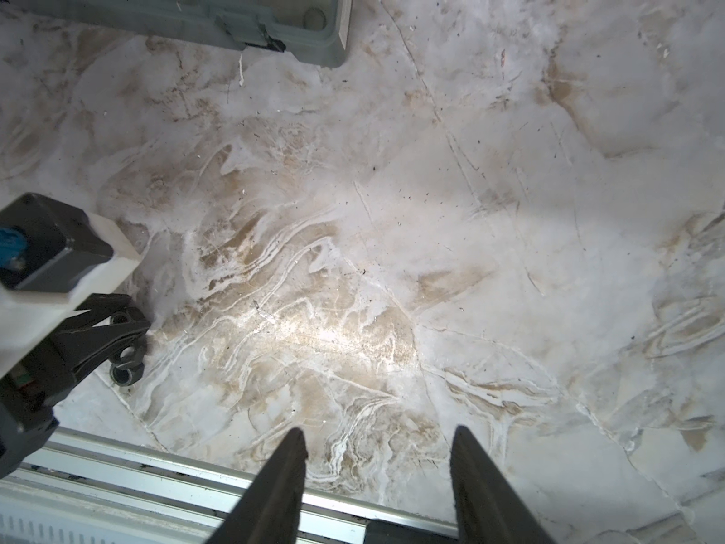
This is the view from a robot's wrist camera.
Query: I need to know which is nearer the camera, the spot at <593, 169> or the spot at <162, 171>.
Result: spot at <593, 169>
Query: The spot at <32, 186> to the spot at <613, 525>, how far, in millimetres?
Result: 535
Query: For this image, is the spot at <156, 470> less than 200 millimetres away from the camera?
Result: nope
Query: Tell me the distance from the viewpoint to the spot at <32, 186>. Give it in millimetres.
Result: 257
Query: Is the spot at <25, 452> nearer the camera than the spot at <565, 398>, or is it the reverse?
Result: spot at <25, 452>
Query: How far away does the spot at <613, 525> sit from the point where this was shot, in millimetres?
Result: 240
